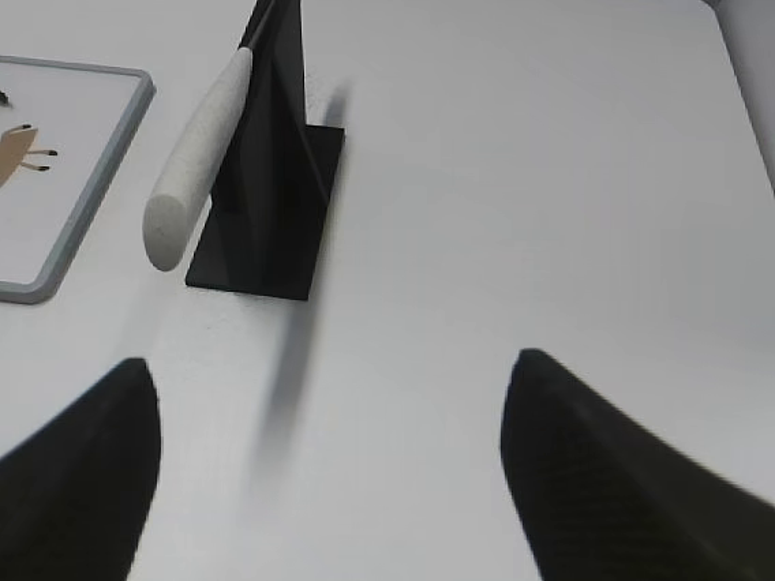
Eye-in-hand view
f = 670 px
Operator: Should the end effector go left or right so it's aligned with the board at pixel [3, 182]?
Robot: left
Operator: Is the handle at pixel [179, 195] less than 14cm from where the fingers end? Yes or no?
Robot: no
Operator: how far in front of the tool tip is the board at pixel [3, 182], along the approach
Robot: 0.363m or so.
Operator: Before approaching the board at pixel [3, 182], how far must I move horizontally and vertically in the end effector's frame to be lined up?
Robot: Shift 0.226m to the left and 0.067m down.
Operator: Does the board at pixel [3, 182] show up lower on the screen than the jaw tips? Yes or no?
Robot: No.
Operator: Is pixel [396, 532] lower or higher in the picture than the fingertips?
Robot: Pixel [396, 532] is lower in the picture.
